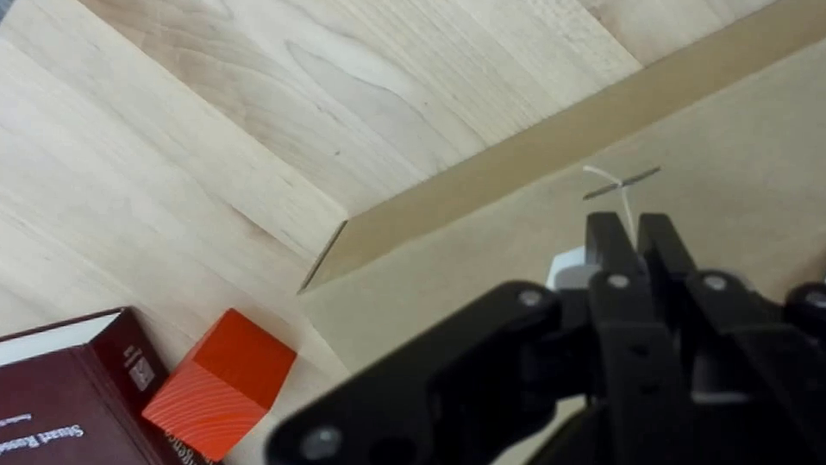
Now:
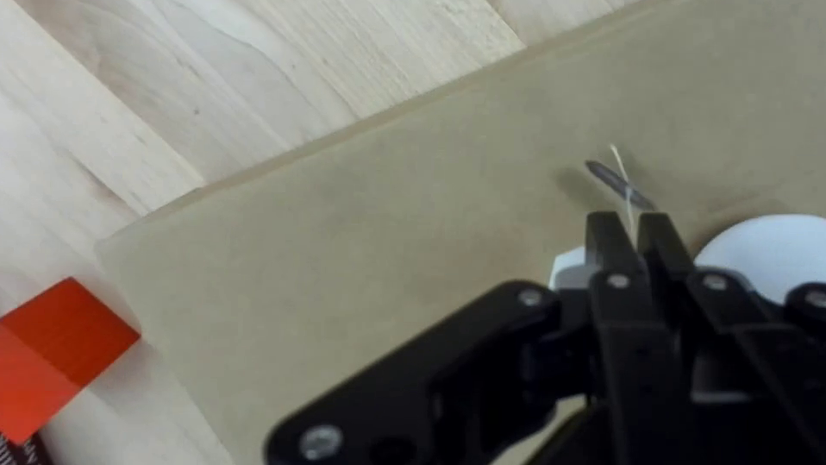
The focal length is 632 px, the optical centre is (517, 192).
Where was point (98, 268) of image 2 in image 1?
[258, 299]
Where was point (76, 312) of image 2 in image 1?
[245, 340]
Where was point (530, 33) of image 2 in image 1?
[646, 53]
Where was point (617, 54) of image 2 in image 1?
[768, 94]
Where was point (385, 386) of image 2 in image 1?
on the gripper
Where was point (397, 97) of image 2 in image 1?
[523, 122]
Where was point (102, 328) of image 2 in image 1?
[269, 352]
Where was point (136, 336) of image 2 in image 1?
[294, 354]
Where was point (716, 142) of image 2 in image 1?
out of view
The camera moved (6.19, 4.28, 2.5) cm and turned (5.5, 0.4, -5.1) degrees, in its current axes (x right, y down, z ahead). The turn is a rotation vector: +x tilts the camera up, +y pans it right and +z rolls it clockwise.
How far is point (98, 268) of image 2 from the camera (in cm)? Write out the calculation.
In image 1: (258, 299)
Lens distortion: small
Corrected for the turn = (258, 299) rotated by (-5.5, -0.4, 5.1) degrees = (236, 339)
Parallax in x = 236 - 98 = 138 px
Pixels from centre = 236 - 517 = -281 px
Depth = (focal length * move right - pixels from centre * move ahead) / parallax = (632 * 6.19 - (-281) * 2.5) / 138 = (3912.08 - (-702.5)) / 138 = 4614.58 / 138 = 33.4 cm
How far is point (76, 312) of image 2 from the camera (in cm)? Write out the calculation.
In image 1: (245, 340)
Lens distortion: small
Corrected for the turn = (245, 340) rotated by (-5.5, -0.4, 5.1) degrees = (217, 380)
Parallax in x = 217 - 76 = 141 px
Pixels from centre = 217 - 517 = -300 px
Depth = (focal length * move right - pixels from centre * move ahead) / parallax = (632 * 6.19 - (-300) * 2.5) / 141 = (3912.08 - (-750)) / 141 = 4662.08 / 141 = 33.1 cm
